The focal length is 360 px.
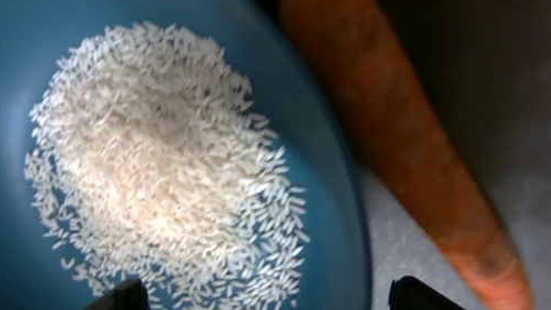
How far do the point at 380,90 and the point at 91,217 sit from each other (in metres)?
0.146

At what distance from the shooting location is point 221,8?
0.107m

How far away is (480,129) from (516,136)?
11mm

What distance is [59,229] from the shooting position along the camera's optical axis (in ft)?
0.597

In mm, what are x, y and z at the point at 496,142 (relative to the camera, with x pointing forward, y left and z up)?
(120, -73, 4)

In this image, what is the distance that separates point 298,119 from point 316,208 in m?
0.034

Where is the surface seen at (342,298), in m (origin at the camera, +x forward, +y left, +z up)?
(0.116, -0.022, -0.047)

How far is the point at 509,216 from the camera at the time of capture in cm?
12.3

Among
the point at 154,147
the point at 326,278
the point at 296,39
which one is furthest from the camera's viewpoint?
the point at 154,147

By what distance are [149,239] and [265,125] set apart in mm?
79

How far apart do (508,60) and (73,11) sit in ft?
0.502

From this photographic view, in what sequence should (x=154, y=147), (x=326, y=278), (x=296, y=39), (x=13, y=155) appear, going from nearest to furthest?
1. (x=296, y=39)
2. (x=326, y=278)
3. (x=154, y=147)
4. (x=13, y=155)

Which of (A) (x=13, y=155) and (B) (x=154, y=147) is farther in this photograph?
(A) (x=13, y=155)

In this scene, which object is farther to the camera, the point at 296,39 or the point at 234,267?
the point at 234,267

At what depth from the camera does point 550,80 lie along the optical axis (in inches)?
4.44

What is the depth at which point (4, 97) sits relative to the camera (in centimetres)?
16.0

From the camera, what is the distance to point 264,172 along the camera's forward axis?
141 mm

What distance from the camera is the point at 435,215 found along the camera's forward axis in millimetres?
111

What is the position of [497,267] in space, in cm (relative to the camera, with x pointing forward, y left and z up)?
(11.2, -6.9, -3.5)

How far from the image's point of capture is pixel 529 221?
0.122 m

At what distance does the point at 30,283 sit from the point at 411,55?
208 millimetres

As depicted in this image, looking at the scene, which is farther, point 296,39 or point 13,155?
point 13,155

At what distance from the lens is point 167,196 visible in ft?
0.510
